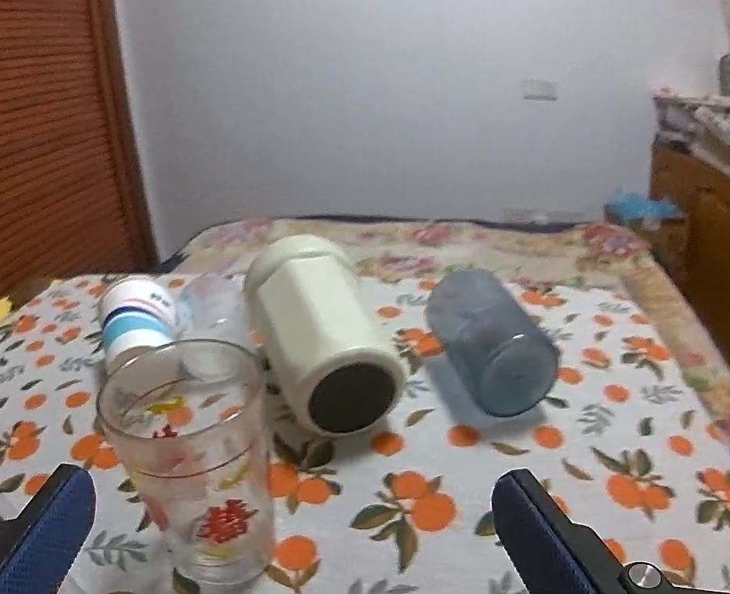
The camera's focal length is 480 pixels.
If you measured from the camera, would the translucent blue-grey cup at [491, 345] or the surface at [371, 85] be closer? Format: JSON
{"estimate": "translucent blue-grey cup at [491, 345]"}
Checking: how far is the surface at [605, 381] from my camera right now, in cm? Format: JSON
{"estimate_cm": 33.0}
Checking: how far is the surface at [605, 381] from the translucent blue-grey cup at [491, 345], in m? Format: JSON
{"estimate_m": 0.119}
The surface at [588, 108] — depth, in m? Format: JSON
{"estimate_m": 1.942}
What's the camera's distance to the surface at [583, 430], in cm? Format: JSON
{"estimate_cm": 28.5}
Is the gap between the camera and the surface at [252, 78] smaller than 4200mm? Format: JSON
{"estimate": true}
